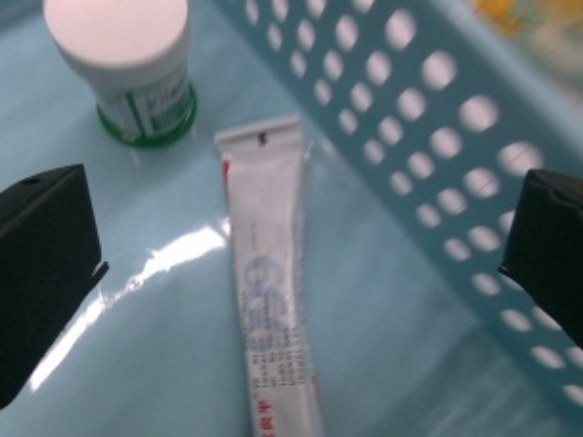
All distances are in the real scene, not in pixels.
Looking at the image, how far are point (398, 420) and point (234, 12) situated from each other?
0.173 m

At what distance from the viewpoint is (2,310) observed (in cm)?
6.0

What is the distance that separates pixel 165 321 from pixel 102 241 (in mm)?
39

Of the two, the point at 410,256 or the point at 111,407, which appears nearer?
the point at 111,407

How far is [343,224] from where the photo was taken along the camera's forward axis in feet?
0.540

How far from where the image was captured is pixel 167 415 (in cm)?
14.0

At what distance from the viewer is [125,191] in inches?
6.23

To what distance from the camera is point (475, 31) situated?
0.313 ft

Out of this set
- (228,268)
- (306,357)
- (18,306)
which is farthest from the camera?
(228,268)

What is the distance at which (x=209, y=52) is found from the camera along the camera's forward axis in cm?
17.9

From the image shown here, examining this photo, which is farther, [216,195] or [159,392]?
[216,195]

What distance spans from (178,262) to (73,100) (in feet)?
0.268

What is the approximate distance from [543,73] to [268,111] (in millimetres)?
129

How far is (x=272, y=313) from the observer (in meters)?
0.135

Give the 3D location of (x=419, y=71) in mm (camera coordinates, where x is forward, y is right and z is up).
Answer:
(113, 34, 40)

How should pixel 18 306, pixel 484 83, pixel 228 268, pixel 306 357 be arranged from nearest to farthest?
pixel 18 306, pixel 484 83, pixel 306 357, pixel 228 268

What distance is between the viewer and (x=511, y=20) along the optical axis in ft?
0.603

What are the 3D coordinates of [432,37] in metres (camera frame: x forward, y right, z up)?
(0.103, 0.035, 0.045)

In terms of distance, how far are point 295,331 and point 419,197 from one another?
6.2 cm

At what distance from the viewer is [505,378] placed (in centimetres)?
15.5

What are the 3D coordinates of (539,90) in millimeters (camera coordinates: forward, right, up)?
(93, 54, 28)

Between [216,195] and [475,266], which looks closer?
[475,266]

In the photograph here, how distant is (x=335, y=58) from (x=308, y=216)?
0.059 meters
